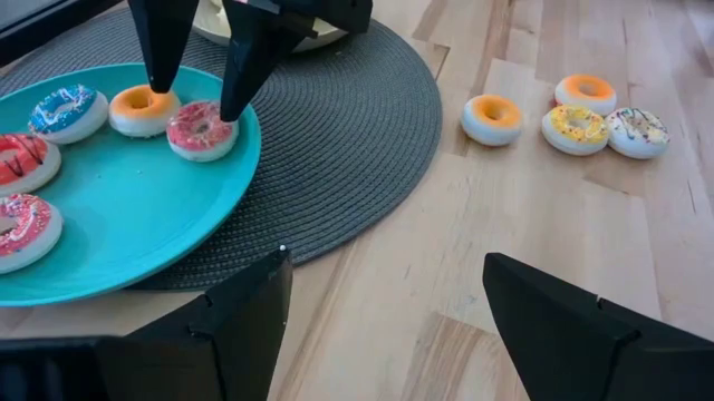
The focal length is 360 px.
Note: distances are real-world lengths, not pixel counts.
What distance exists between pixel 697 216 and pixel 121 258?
1.246 feet

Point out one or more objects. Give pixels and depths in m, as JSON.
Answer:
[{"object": "dark woven mat", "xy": [336, 124], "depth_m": 0.289}, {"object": "loose tiny donuts", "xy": [575, 125], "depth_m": 0.290}]

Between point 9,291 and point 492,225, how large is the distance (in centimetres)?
27.0

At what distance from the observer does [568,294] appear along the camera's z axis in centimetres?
7.8

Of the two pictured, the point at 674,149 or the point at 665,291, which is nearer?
the point at 665,291

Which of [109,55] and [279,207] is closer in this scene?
[279,207]

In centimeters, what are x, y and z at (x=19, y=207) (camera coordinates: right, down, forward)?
(-19.3, 0.2, 20.2)

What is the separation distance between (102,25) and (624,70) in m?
0.53

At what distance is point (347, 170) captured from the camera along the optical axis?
0.850ft

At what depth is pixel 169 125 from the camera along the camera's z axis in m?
0.25

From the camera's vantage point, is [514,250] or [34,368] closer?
[34,368]

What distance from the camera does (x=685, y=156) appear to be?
0.29 m

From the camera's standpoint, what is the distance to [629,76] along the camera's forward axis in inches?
14.17

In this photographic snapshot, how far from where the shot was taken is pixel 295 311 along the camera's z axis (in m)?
0.20

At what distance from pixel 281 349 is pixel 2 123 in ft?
0.81

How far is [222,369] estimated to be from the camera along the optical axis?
6.2 centimetres

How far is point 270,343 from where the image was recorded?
0.286 feet

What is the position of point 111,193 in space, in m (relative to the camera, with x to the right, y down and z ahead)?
(-0.163, -0.007, 0.234)
